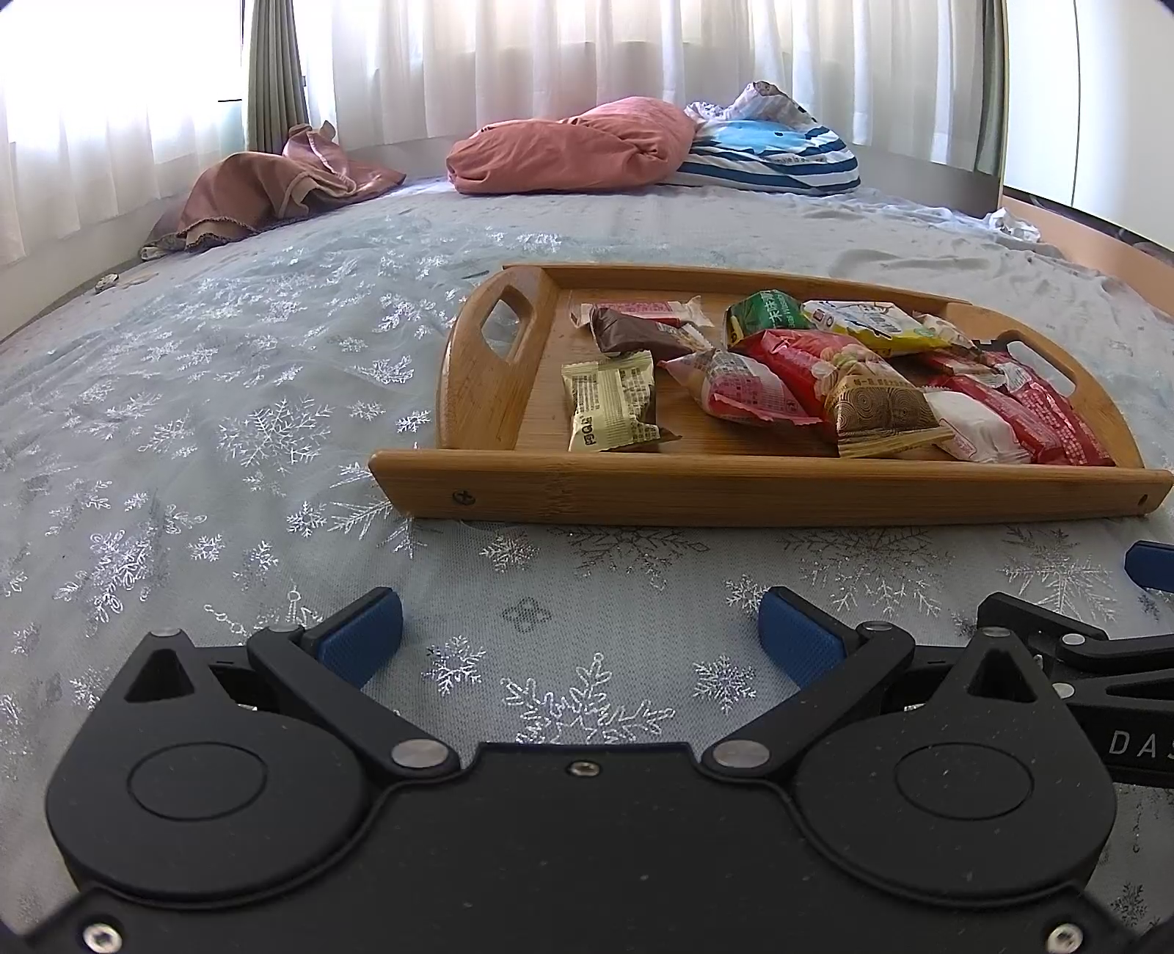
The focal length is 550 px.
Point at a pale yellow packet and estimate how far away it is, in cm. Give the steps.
Location: (610, 401)
Opposite edges: (573, 407), (653, 398)
Size in pixels = √((653 - 573)² + (407 - 398)²) = 81 px
Real size ≈ 3.2 cm
Distance = focal length × real size / size in pixels = 550 × 3.2 / 81 = 21.7 cm
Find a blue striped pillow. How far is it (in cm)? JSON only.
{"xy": [771, 155], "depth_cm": 109.4}
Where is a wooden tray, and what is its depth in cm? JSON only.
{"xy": [734, 500], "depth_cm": 17.4}
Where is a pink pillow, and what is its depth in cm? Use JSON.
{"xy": [580, 147], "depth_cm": 94.8}
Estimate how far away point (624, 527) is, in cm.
18.3
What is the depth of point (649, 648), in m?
0.142
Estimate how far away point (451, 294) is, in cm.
38.0
